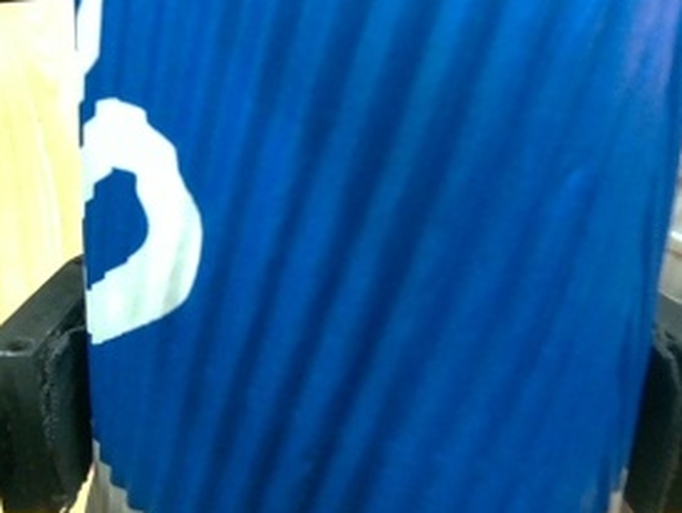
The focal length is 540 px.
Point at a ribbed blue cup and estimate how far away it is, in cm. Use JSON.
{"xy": [382, 230], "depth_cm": 4.8}
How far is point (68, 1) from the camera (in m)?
0.42
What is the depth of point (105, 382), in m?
0.06
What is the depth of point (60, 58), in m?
0.36
